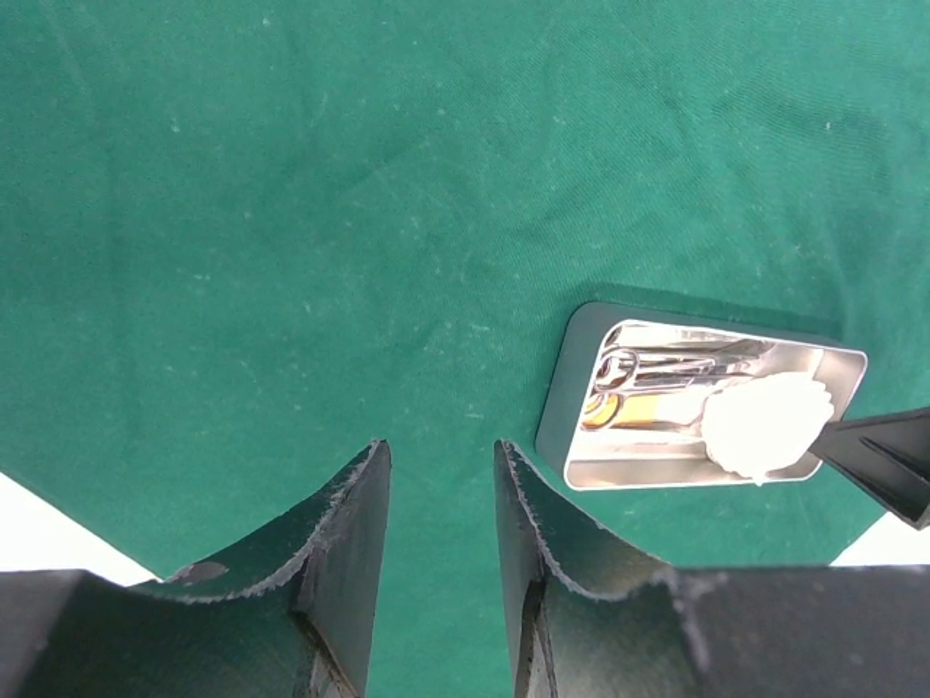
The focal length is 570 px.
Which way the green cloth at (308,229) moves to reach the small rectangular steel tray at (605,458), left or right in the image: right.
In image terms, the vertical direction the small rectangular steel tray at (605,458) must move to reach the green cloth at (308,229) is up.
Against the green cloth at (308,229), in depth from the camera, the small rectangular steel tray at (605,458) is farther.
